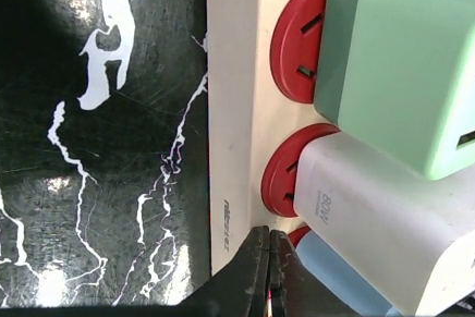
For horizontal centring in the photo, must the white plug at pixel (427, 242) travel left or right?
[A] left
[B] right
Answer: A
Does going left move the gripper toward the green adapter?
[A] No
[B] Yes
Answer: A
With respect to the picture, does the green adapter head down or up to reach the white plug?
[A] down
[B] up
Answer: A
